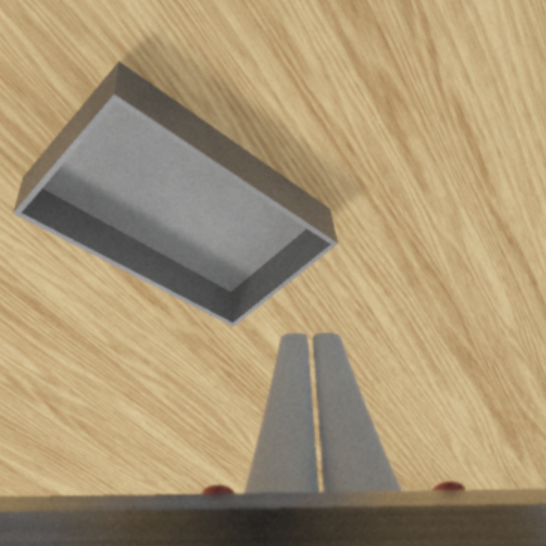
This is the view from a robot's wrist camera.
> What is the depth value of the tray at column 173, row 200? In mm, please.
Approximately 286 mm
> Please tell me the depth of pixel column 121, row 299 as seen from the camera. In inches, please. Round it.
Approximately 13 in
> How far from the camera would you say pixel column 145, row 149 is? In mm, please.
Approximately 267 mm
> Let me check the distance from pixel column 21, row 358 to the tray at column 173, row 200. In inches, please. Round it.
Approximately 5 in
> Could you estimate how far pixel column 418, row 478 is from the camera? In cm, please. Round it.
Approximately 48 cm
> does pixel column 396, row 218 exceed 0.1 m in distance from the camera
Yes
